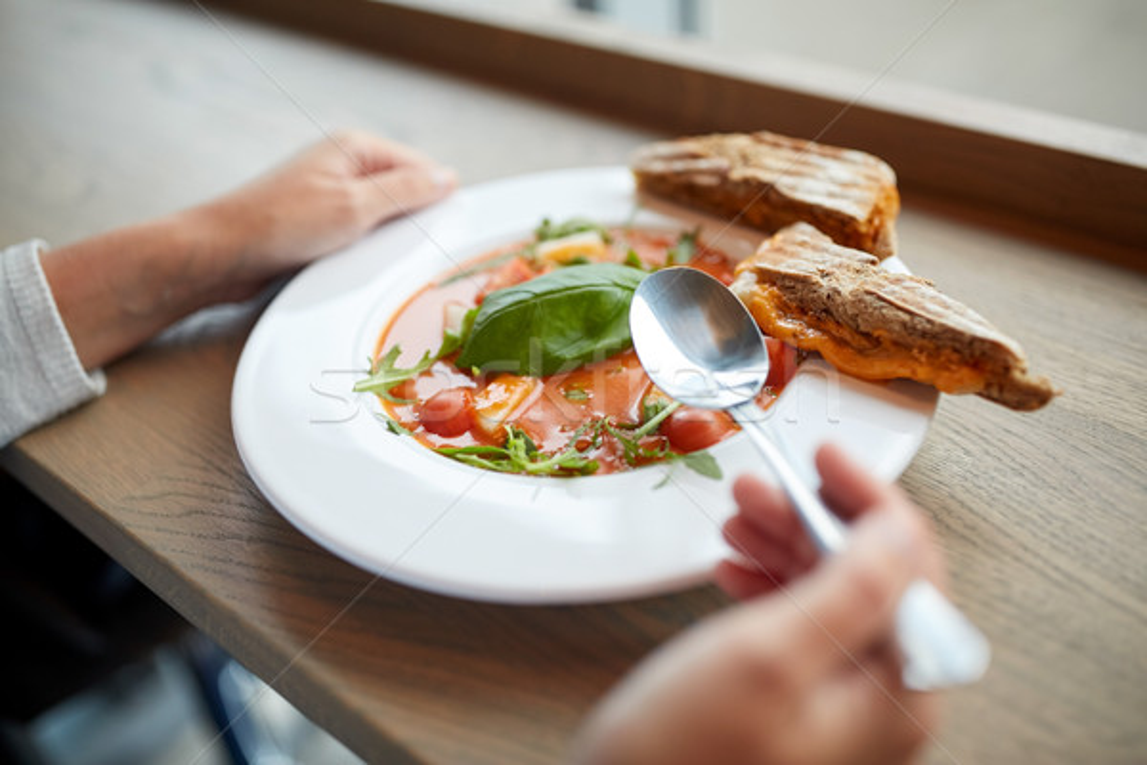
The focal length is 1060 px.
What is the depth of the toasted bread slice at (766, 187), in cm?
44.1
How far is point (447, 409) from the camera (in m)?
0.37
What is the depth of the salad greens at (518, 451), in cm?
35.0
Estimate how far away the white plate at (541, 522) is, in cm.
32.7
